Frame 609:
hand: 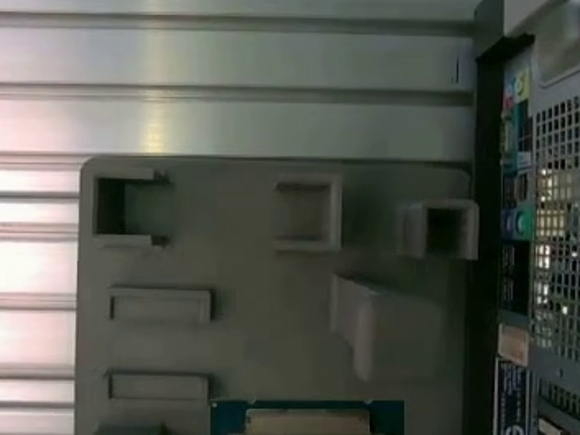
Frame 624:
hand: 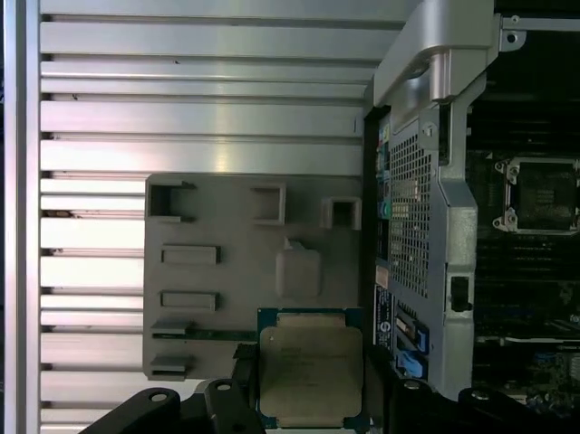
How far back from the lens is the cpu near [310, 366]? By my estimate, the cpu near [310, 366] is 0.143 m from the camera.
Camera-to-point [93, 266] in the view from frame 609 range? The range from the camera to point [93, 266] in the view from frame 609 is 0.354 m.
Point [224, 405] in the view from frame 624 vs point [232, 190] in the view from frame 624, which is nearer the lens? Comparing how far point [224, 405] in the view from frame 624 and point [232, 190] in the view from frame 624 are from the camera, the nearer is point [224, 405] in the view from frame 624.
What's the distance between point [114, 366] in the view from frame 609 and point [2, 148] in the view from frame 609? Measured point to point, point [114, 366] in the view from frame 609 and point [2, 148] in the view from frame 609 are 0.137 m apart.
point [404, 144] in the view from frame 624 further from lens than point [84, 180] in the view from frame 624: No.
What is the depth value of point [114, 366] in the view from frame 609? The estimated depth of point [114, 366] in the view from frame 609 from the camera is 0.352 m.
